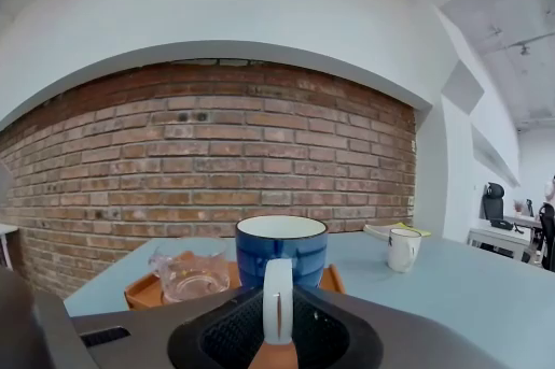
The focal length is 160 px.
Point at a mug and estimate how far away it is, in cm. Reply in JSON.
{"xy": [281, 245], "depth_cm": 11.0}
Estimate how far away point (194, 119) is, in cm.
50.4
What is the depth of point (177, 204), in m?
0.529
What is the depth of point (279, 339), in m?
0.088
